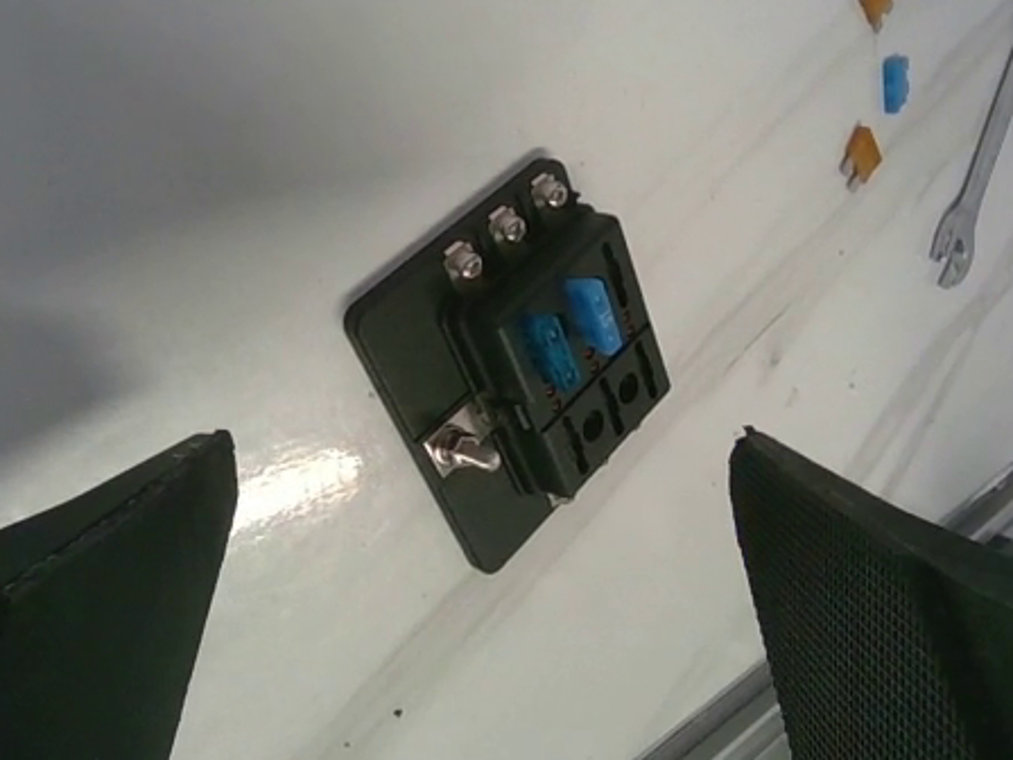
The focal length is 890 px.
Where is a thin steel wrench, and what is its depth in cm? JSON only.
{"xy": [950, 247], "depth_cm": 38.9}
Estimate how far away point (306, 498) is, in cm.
19.2
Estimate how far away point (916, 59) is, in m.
0.345
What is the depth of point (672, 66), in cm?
24.6
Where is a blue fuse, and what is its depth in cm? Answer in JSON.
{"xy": [589, 304], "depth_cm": 20.0}
